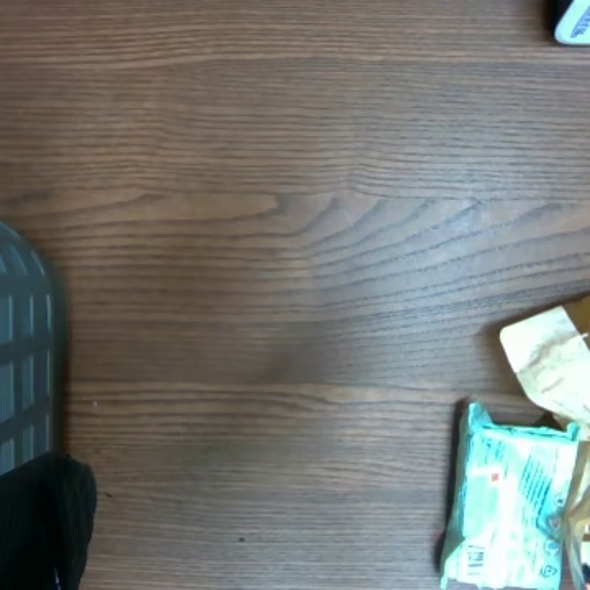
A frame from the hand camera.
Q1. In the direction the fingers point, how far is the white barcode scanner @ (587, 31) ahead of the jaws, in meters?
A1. 0.297m

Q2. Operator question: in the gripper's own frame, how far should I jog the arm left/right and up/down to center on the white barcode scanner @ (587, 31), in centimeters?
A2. right by 15.4cm; up by 7.6cm

